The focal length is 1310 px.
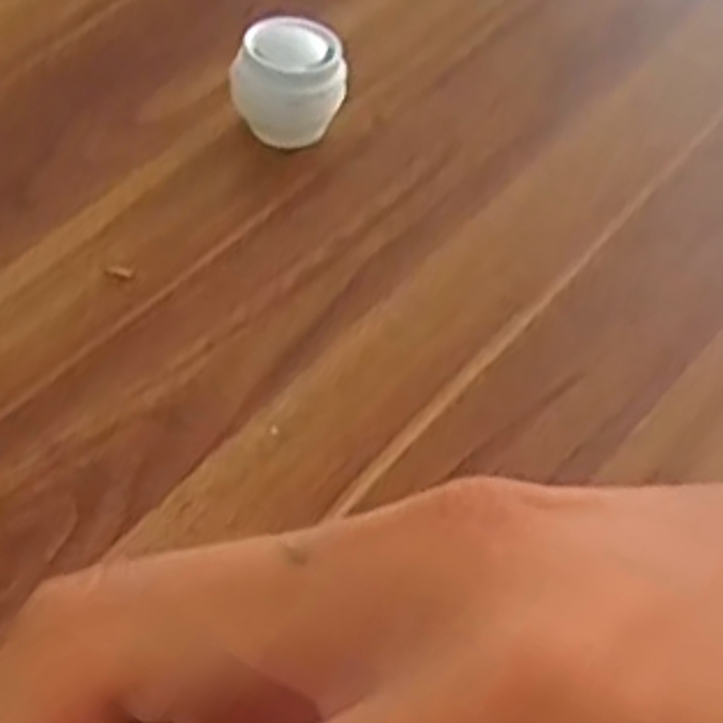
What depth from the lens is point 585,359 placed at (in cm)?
46.8

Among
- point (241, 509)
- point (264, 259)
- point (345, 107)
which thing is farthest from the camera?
point (345, 107)

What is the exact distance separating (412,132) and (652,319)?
13.9cm

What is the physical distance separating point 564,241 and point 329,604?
1.230ft

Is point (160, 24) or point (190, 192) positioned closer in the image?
point (190, 192)

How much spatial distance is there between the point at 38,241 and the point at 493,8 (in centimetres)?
24.1

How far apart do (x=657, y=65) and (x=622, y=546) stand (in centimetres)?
46.9

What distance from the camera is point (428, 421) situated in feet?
1.479

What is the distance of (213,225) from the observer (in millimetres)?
509

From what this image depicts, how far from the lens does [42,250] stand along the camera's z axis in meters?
0.503

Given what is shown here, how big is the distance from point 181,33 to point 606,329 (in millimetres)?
251

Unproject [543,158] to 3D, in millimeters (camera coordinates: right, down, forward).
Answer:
(74, -83, 542)

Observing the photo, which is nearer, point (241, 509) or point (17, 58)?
point (241, 509)

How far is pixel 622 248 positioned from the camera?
508 mm

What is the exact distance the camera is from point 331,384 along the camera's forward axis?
45.9cm

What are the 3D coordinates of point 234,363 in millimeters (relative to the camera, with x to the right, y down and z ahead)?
(-45, 1, 465)

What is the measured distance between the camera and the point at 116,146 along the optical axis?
54.3cm

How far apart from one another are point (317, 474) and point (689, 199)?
0.201 meters

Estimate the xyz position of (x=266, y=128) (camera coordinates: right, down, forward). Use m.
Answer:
(-0.039, -0.095, 0.536)

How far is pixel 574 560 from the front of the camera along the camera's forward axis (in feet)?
0.492

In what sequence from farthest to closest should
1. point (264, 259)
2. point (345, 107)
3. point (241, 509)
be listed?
1. point (345, 107)
2. point (264, 259)
3. point (241, 509)

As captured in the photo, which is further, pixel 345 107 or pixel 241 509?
pixel 345 107

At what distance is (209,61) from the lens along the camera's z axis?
22.70 inches
